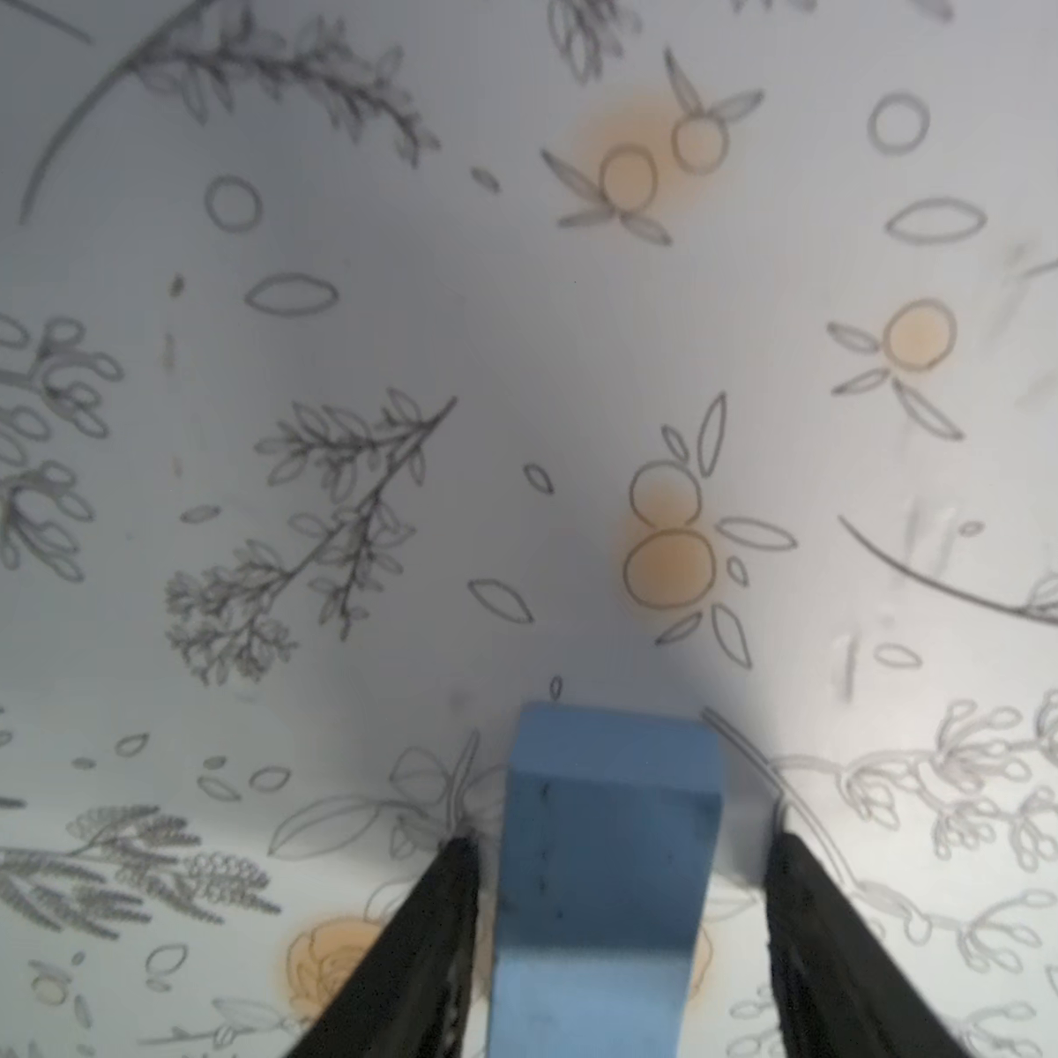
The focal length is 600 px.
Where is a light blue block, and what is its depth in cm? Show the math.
Position in the image: (614, 787)
Edge pixels: (499, 878), (704, 897)
Apparent span = sqrt((704 - 499)**2 + (897 - 878)**2) = 206 px
Physical span ~ 2.8 cm
Distance from the camera = focal length * physical span / apparent span = 600 * 2.8 / 206 = 8.2 cm
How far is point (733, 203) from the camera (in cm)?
7.1
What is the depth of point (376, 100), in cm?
6.9
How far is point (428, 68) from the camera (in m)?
0.07
